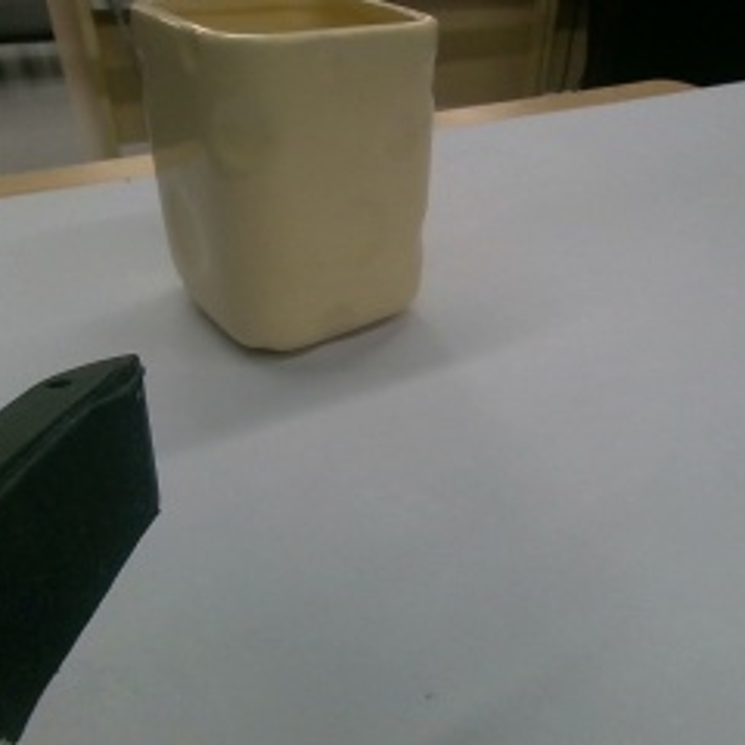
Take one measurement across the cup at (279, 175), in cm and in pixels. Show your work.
Actual span ≈ 9.7 cm
Edge pixels: (156, 175), (426, 175)
Apparent span = 426 - 156 = 270 px
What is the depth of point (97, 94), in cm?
143.6
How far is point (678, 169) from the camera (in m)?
0.445
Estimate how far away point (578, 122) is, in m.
0.523
